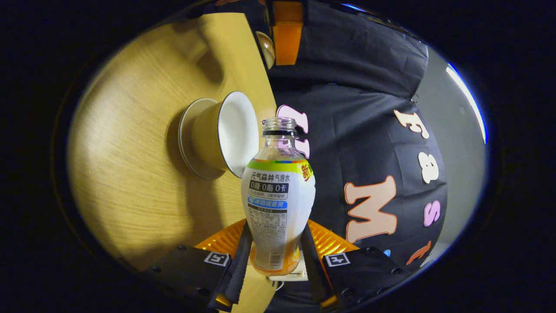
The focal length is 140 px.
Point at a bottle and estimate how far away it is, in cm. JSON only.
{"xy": [278, 196], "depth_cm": 8.9}
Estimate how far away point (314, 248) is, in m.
0.083
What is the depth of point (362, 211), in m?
0.584
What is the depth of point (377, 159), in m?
0.696
